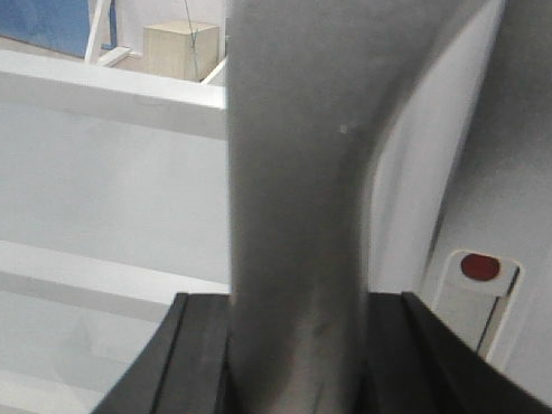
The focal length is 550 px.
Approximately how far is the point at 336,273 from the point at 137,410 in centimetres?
3.3

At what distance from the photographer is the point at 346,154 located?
6.7 centimetres

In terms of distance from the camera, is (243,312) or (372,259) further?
(372,259)

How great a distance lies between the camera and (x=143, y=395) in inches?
3.25

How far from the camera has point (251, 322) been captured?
3.41 inches

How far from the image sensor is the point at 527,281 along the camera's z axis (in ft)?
0.722

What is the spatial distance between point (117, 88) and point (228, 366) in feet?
0.348

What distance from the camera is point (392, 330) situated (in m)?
0.097

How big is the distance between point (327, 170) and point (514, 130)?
158 millimetres

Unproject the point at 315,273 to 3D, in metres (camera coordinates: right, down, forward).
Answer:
(0.006, 0.009, 0.079)

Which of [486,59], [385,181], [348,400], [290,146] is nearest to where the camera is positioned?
[290,146]

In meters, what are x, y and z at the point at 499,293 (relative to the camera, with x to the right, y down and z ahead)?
(0.092, 0.035, 0.227)

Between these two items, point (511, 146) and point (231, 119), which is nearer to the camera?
point (231, 119)

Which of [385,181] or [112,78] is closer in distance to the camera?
[112,78]

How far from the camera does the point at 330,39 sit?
6.0 cm

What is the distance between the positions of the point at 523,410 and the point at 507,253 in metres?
0.157

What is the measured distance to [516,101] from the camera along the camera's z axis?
0.198 metres

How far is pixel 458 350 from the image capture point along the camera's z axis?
0.291 feet

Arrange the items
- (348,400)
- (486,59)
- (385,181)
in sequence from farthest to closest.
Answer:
(385,181), (486,59), (348,400)

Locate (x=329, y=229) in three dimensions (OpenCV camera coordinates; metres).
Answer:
(0.007, 0.003, 0.074)

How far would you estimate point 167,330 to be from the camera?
0.098 m

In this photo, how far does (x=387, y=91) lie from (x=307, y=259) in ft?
0.088

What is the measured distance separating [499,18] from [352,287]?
14.7cm
